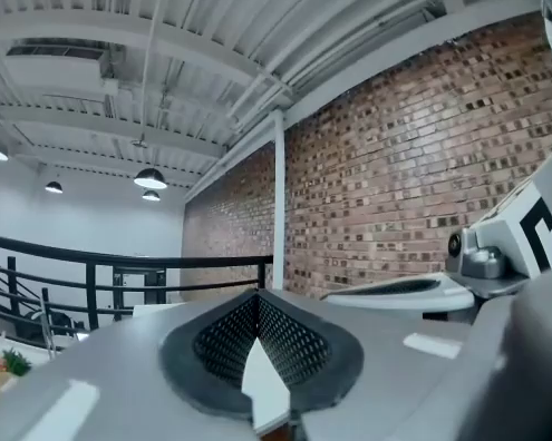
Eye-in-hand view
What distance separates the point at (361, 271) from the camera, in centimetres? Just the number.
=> 110.2
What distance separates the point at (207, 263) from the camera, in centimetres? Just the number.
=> 128.3
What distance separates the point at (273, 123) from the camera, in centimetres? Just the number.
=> 186.6
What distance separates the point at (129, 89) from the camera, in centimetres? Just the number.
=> 114.5
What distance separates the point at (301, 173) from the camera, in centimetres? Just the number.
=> 160.5
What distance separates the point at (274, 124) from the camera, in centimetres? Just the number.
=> 190.3
